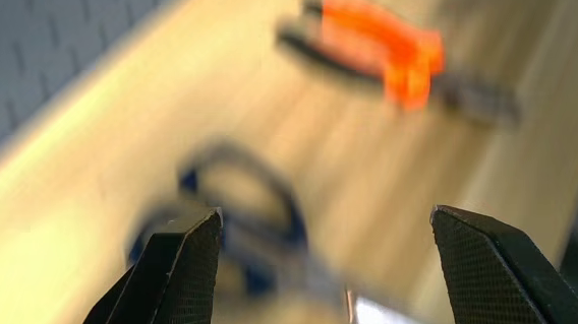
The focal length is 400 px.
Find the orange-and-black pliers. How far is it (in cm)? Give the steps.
Position in the image: (346, 31)
Edges: (303, 5), (515, 121)
Size in the image = sqrt((515 - 303)**2 + (121 - 5)**2) = 242 px
Actual size ~ 16.5 cm
Distance = focal length * actual size / size in the image = 400 * 16.5 / 242 = 27.3 cm
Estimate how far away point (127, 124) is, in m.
0.242
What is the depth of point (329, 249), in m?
0.204
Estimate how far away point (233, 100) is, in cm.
25.1
